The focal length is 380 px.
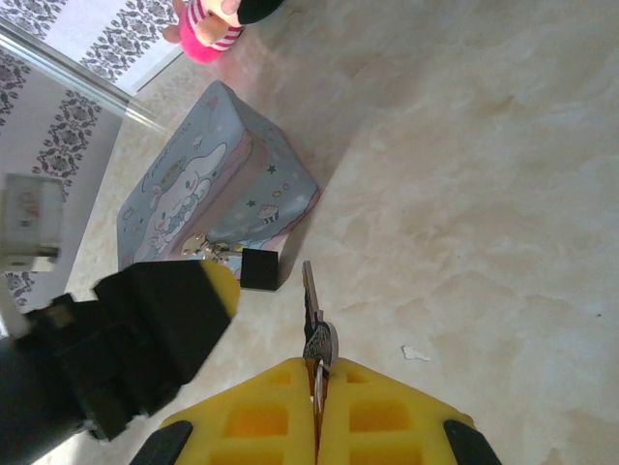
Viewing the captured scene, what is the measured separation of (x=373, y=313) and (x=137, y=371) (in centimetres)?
13.4

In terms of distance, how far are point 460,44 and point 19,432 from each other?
1.060 ft

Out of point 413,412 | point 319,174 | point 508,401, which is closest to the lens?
point 413,412

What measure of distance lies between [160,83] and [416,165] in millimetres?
615

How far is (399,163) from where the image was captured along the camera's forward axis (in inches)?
10.20

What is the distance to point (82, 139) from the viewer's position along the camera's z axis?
2.564ft

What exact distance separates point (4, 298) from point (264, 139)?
183 millimetres

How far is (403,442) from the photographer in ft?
0.192

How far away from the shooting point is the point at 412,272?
0.738 ft

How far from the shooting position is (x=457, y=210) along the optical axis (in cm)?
21.9

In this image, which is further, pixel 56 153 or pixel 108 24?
pixel 56 153

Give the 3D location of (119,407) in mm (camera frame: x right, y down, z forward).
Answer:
(-80, 73, 156)

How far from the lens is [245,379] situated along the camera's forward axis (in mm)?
288

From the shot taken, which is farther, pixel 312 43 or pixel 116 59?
pixel 116 59

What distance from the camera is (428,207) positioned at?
232 millimetres

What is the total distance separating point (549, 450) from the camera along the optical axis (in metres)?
0.155

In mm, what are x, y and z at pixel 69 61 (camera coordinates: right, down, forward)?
(-483, -341, 746)
